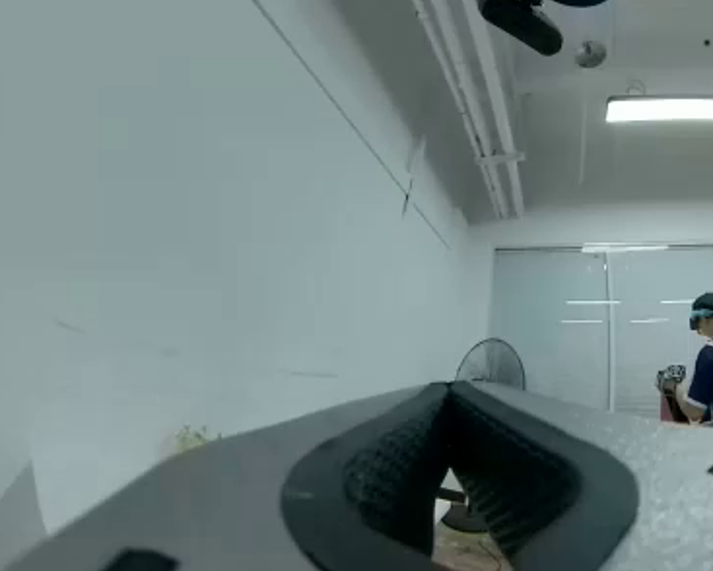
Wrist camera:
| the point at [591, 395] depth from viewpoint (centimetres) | 185 |
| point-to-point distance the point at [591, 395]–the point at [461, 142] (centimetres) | 268 |
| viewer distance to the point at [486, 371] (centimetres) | 212 |
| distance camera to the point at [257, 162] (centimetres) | 94 |
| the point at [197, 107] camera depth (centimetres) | 75 |
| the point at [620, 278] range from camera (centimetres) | 189 |
